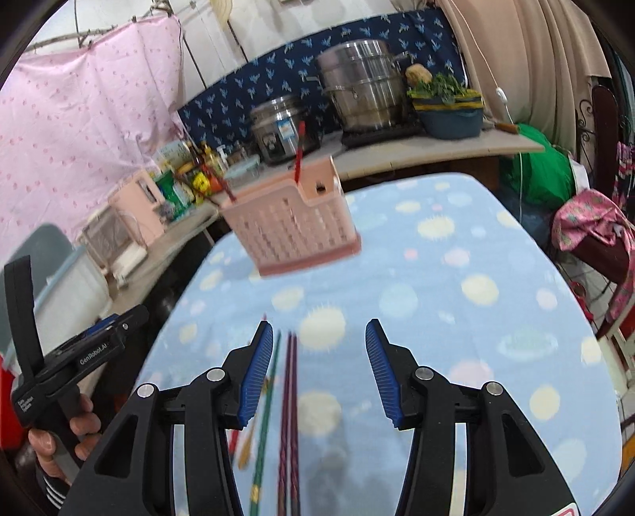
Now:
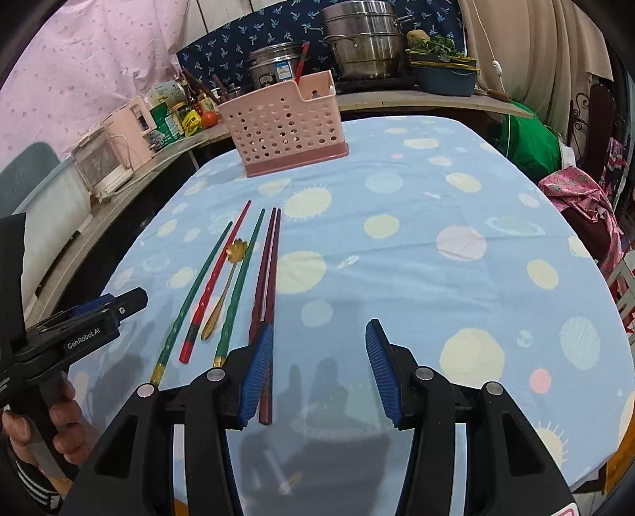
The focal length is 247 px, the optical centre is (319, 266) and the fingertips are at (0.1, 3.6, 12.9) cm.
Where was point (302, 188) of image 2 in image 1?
[315, 306]
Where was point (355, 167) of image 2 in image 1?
[368, 278]
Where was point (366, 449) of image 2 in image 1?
out of view
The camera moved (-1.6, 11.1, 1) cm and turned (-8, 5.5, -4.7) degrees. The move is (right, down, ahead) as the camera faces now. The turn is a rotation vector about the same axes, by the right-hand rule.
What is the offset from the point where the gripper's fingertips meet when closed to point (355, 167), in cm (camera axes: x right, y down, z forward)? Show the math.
In image 1: (368, 278)
Lens distortion: too large to triangulate
Estimated depth: about 32.7 cm
Right of the camera: about 5.2 cm
Down from the camera: about -14.0 cm
Offset = (right, down, depth) - fingertips = (5.2, -14.0, 32.7) - (0.1, 3.6, 12.9) = (5.1, -17.6, 19.8) cm
Would closing now pinch that exact spot? no
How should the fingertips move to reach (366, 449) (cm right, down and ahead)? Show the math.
In image 1: out of view, so can't triangulate
Estimated depth: about 11.2 cm
Right of the camera: about 2.7 cm
Down from the camera: about 10.6 cm
Offset = (right, down, depth) - fingertips = (2.7, 10.6, 11.2) - (0.1, 3.6, 12.9) = (2.6, 7.0, -1.7) cm
Would closing now pinch that exact spot? no
